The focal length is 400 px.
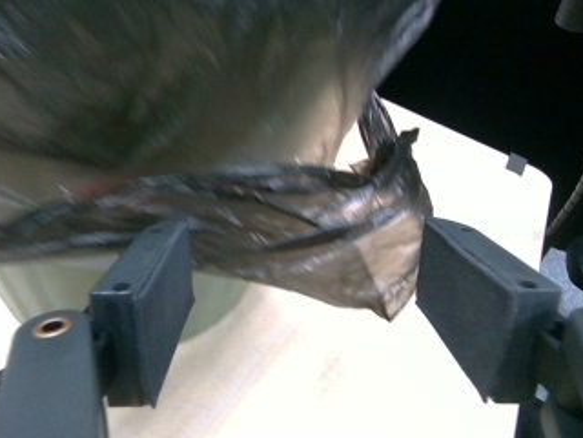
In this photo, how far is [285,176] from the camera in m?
0.110

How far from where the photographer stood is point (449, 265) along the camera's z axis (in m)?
0.087

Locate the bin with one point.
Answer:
(201, 305)

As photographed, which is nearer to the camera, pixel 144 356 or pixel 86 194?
pixel 144 356

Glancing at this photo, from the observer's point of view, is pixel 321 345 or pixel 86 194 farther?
pixel 321 345

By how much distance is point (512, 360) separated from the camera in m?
0.071

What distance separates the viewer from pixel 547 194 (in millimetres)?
450

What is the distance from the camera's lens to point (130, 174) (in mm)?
101

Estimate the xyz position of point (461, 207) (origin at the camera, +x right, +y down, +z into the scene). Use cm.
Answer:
(16.4, -1.1, 38.8)

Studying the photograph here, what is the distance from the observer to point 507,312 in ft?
0.225

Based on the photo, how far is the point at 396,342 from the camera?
0.837 ft

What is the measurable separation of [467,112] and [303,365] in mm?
568

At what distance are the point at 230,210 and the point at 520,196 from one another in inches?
16.32

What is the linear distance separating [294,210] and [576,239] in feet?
1.356

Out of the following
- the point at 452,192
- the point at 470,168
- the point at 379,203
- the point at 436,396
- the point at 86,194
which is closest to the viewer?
the point at 86,194

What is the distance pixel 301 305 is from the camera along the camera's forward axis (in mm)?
258

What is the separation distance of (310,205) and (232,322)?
145 millimetres

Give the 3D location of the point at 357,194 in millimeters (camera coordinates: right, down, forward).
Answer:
(20, -7, 120)
